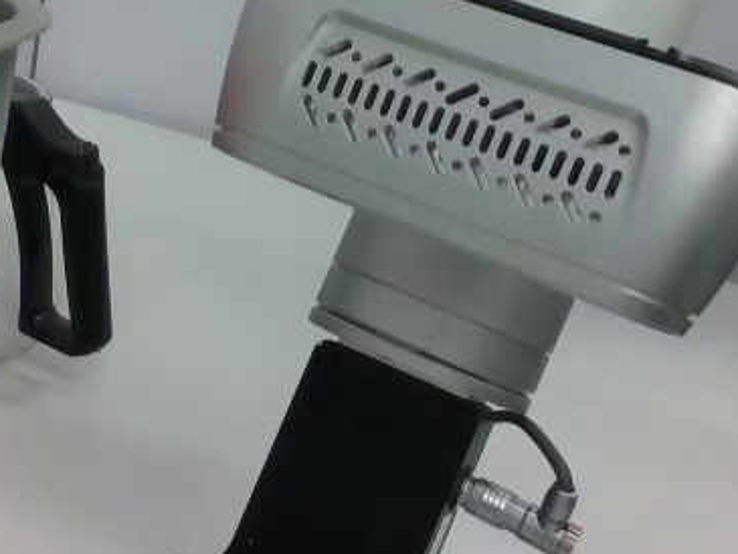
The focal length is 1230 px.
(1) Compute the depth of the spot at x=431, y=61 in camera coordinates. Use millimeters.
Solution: 263 millimeters
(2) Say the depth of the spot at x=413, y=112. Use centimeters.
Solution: 26.4 centimeters
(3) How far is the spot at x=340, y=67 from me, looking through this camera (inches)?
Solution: 10.5 inches
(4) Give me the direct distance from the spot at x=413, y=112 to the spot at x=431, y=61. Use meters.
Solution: 0.011 meters
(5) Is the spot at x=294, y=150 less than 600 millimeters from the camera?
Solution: yes
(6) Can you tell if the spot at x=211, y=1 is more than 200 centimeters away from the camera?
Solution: no
